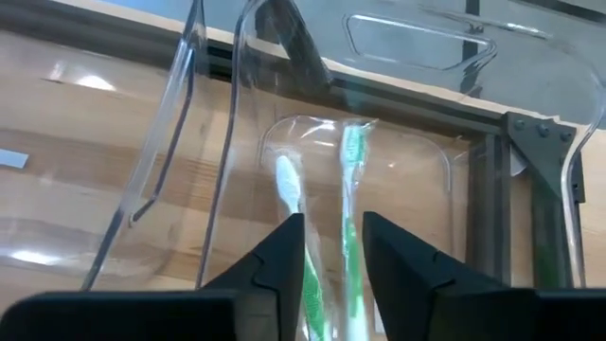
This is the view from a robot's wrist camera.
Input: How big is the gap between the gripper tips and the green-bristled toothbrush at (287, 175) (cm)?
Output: Distance from the claw tips to the green-bristled toothbrush at (287, 175) is estimated at 10.1 cm.
